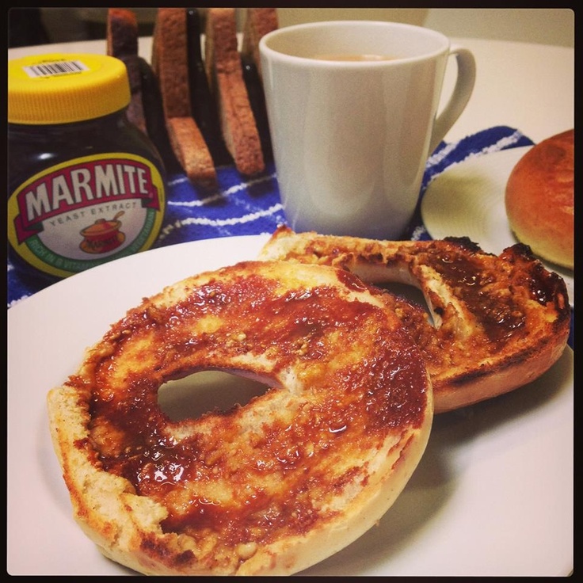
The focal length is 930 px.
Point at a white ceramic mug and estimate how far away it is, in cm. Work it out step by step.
Location: (357, 120)
Opposite edges: (329, 233), (382, 22)
Apparent span = √((382 − 329)² + (233 − 22)²) = 218 px
True span ≈ 9.7 cm
Depth = focal length × true span ÷ apparent span = 930 × 9.7 ÷ 218 = 41.4 cm
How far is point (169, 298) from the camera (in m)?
0.37
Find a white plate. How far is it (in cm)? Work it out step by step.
Location: (423, 532)
Opposite edges: (11, 386), (569, 504)
Apparent span = √((569 − 11)² + (504 − 386)²) = 570 px
True span ≈ 20.0 cm
Depth = focal length × true span ÷ apparent span = 930 × 20.0 ÷ 570 = 32.6 cm
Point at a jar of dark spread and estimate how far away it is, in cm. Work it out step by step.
Location: (78, 165)
Opposite edges: (65, 55), (89, 267)
Apparent span = √((89 − 65)² + (267 − 55)²) = 213 px
True span ≈ 8.9 cm
Depth = focal length × true span ÷ apparent span = 930 × 8.9 ÷ 213 = 38.9 cm
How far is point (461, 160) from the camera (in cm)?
49.2
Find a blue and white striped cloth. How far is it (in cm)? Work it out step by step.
Location: (264, 201)
Opposite edges: (11, 268), (526, 138)
Apparent span = √((526 − 11)² + (268 − 138)²) = 531 px
True span ≈ 26.3 cm
Depth = focal length × true span ÷ apparent span = 930 × 26.3 ÷ 531 = 46.1 cm
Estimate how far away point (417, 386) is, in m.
0.32
